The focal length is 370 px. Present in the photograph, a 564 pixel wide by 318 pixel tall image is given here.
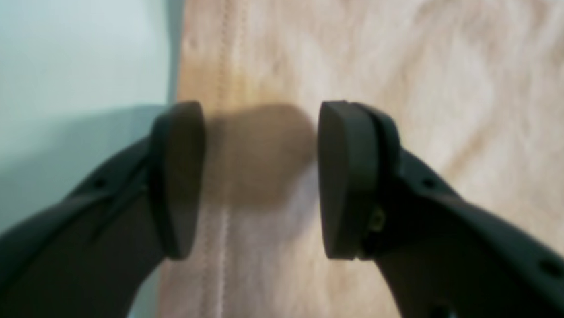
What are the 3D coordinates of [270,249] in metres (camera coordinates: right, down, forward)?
(-0.004, 0.031, 0.125)

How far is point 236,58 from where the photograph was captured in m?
0.129

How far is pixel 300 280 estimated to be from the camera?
0.410 feet

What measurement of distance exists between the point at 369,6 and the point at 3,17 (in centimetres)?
13.2

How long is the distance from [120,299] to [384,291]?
3.42 inches

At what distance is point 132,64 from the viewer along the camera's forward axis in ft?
0.412

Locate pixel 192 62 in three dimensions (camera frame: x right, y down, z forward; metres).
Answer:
(-0.031, -0.034, 0.127)

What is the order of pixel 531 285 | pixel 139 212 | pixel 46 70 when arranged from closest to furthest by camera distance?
pixel 531 285, pixel 139 212, pixel 46 70

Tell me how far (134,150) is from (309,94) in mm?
67

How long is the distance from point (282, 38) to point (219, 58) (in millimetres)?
24

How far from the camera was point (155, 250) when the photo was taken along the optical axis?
3.57 inches

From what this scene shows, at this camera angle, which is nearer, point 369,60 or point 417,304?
point 417,304

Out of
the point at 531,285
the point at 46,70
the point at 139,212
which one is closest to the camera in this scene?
the point at 531,285

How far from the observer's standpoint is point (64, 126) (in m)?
0.120

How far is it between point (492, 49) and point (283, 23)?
82 mm

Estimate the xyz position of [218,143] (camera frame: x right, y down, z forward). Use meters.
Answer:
(-0.022, -0.006, 0.126)

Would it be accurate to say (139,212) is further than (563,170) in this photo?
No

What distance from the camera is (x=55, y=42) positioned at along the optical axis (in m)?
0.123

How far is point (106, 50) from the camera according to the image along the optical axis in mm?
125

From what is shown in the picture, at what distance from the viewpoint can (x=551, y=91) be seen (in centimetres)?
14.5

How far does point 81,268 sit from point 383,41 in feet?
0.399

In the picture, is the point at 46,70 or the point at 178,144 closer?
the point at 178,144

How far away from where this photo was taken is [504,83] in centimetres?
14.2
